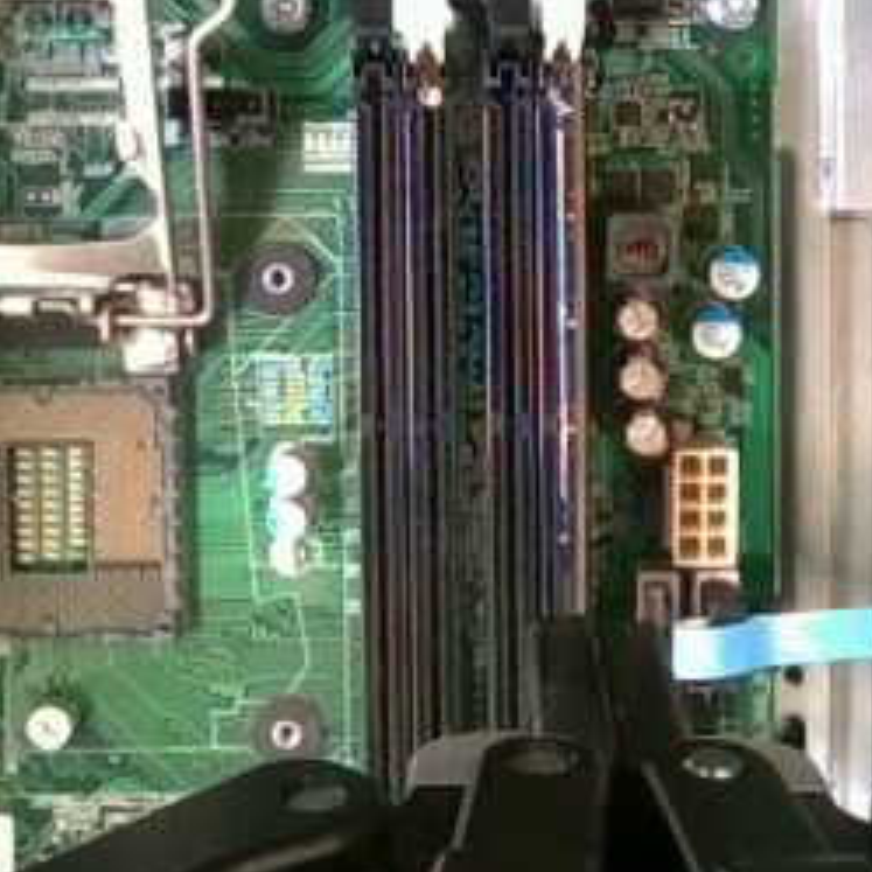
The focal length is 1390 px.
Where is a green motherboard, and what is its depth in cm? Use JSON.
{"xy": [260, 390], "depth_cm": 22.5}
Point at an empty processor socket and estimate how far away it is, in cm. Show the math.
Pixel: (36, 509)
Endpoints: (49, 386), (49, 632)
Span in the image = 632 - 386 = 246 px
True span ≈ 4.0 cm
Depth = focal length × true span / span in the image = 1390 × 4.0 / 246 = 22.6 cm
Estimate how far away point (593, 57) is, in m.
0.223
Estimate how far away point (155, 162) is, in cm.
20.5
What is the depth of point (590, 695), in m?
0.136
